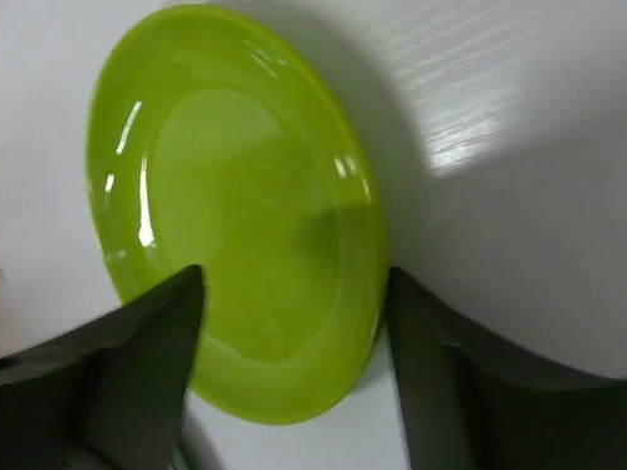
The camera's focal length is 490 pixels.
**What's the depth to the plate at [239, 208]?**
around 17.4 centimetres

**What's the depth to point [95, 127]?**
around 20.2 centimetres

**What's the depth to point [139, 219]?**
around 21.4 centimetres

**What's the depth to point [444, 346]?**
around 8.6 centimetres

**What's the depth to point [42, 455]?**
around 6.2 centimetres

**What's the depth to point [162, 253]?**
around 21.3 centimetres

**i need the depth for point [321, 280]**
around 15.8 centimetres

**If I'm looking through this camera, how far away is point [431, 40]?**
around 12.2 centimetres

